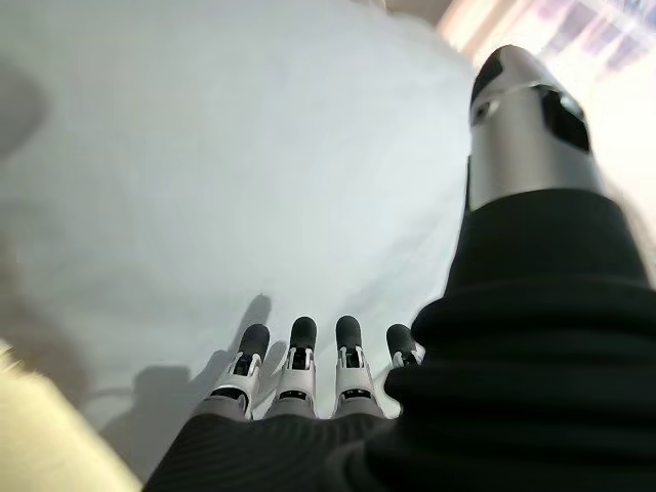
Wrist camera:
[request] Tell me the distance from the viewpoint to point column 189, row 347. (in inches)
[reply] Roughly 9.0 in.
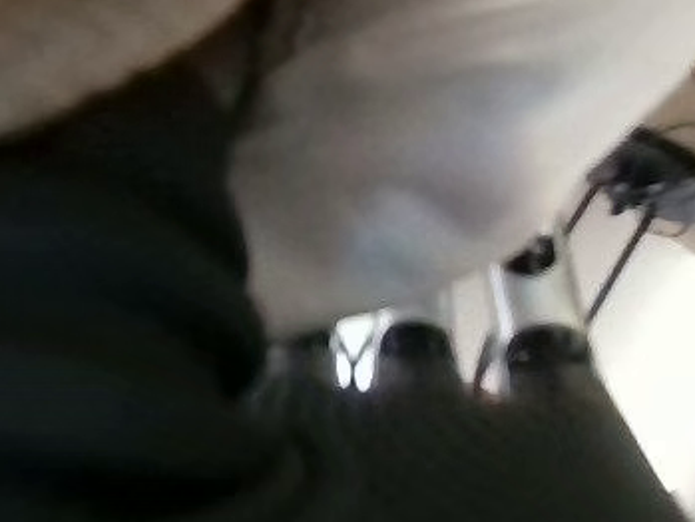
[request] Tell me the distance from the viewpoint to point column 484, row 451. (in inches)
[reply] Roughly 3.0 in.
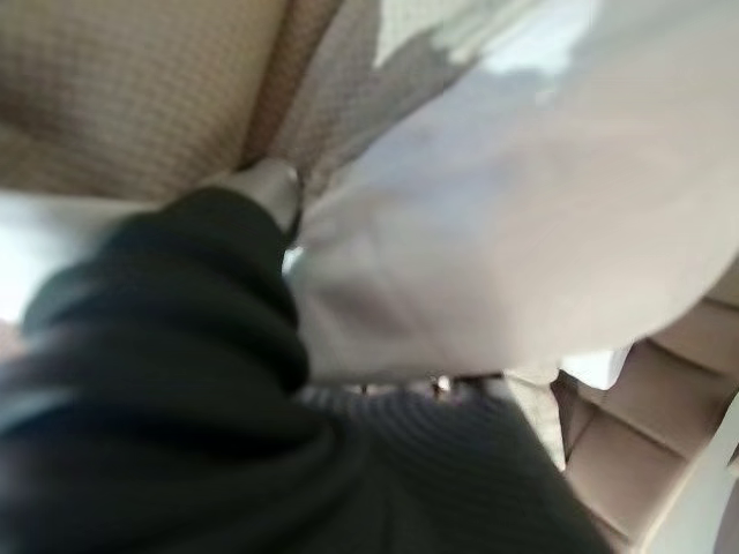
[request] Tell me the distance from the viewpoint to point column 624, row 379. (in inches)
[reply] Roughly 30.4 in.
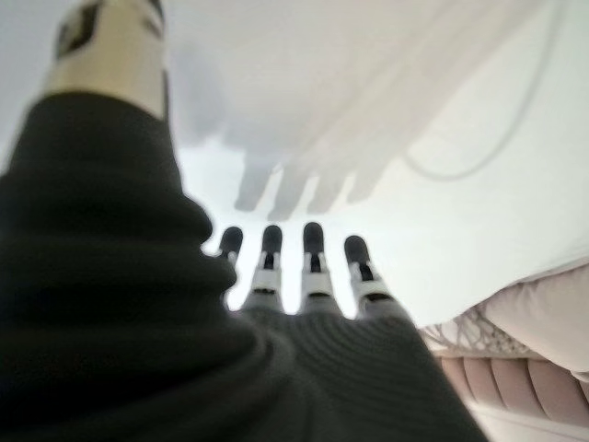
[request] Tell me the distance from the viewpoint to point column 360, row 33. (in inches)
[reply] Roughly 4.9 in.
